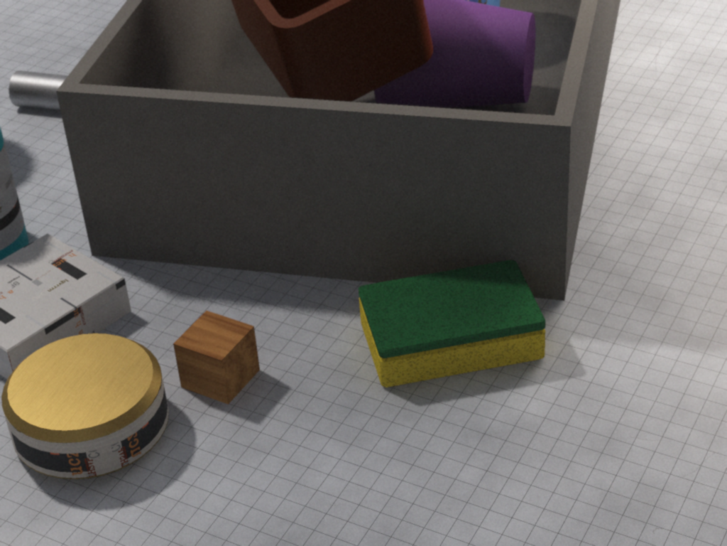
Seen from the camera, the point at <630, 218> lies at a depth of 89.6 cm.
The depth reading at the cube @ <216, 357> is 76.1 cm.
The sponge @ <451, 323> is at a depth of 77.9 cm.
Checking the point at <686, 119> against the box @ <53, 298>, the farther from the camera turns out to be the point at <686, 119>.
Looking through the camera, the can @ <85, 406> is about 73.2 cm away.
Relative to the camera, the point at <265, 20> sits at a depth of 86.4 cm.
